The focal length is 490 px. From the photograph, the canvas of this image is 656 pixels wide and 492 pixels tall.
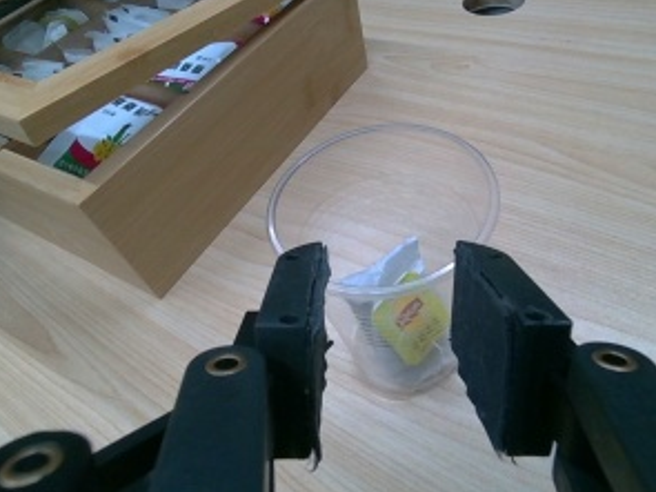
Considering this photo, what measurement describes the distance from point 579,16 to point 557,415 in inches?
14.71

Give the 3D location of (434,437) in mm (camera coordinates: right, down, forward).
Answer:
(42, 76, 189)

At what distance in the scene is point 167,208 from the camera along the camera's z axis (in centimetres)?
24.8

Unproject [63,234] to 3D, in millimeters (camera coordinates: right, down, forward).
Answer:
(-145, -6, 271)

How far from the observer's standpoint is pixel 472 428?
0.19 m

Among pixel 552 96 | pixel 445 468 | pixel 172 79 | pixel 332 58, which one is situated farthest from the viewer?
pixel 332 58

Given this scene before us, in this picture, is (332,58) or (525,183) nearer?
(525,183)

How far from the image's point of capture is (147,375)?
0.769 feet

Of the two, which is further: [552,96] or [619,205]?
[552,96]

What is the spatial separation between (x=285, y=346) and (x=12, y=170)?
22.3 centimetres

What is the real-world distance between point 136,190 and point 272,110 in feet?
0.33

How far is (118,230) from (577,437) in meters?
0.21

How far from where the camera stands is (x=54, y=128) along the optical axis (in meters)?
0.20

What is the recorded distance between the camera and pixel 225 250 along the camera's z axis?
27.6 cm

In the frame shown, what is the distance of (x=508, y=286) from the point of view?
0.270 ft

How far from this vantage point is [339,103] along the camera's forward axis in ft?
1.13

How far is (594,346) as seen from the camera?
2.75 inches

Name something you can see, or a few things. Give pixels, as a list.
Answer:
- yellow-tagged tea bag (410,321)
- clear plastic cup (390,257)
